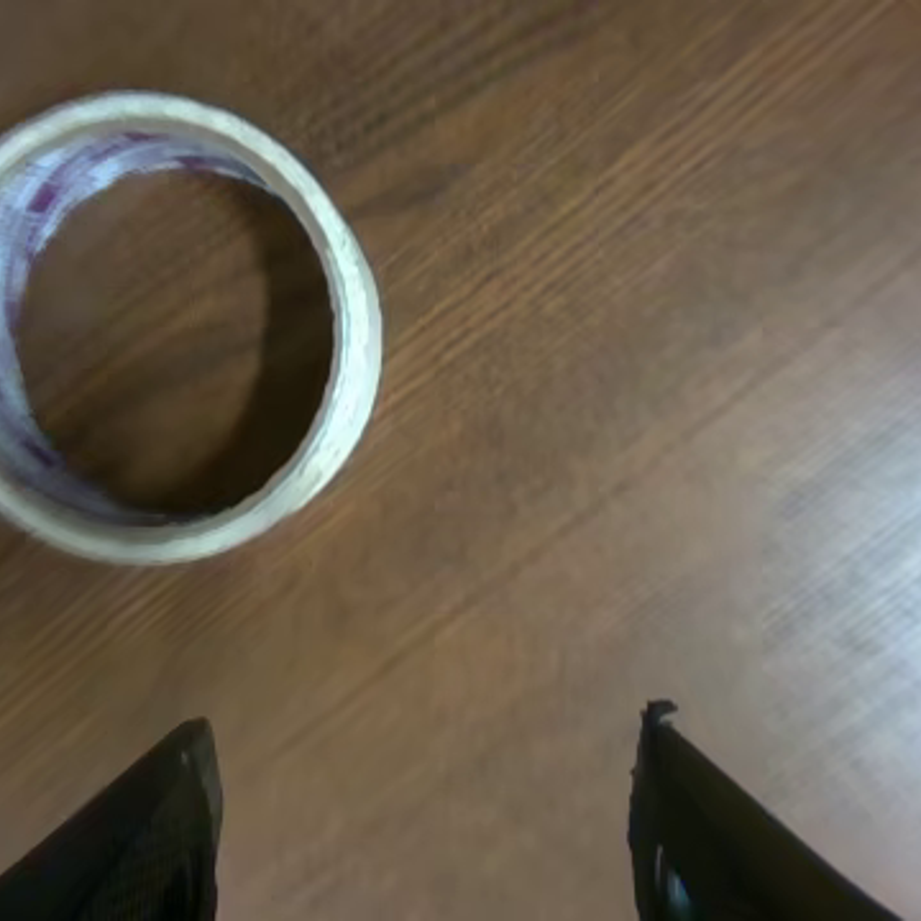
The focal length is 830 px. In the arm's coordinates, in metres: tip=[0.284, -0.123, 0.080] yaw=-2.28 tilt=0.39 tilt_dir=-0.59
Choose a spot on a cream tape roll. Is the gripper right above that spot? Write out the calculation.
Cream tape roll: pixel (113, 136)
Spot straight below the gripper: (447, 596)
Gap right in the image ≈ -0.065 m
Gap up in the image ≈ 0.094 m
Image right, in the arm's axes = (cos(yaw), sin(yaw)) = (cos(-2.28), sin(-2.28)) = (-0.651, -0.759)
Image up, in the arm's axes = (-sin(yaw), cos(yaw)) = (0.759, -0.651)
Move = gap right × image right + gap up × image up = -0.065 × (-0.651, -0.759) + 0.094 × (0.759, -0.651) = (0.114, -0.012) m
Goal = tip + move = (0.284, -0.123) + (0.114, -0.012) = (0.398, -0.135) m
Length of the move = √(0.114² + (-0.012)²) = 0.115 m
Lined up (within 0.02 m)? 0.115 ≥ 0.02, so no
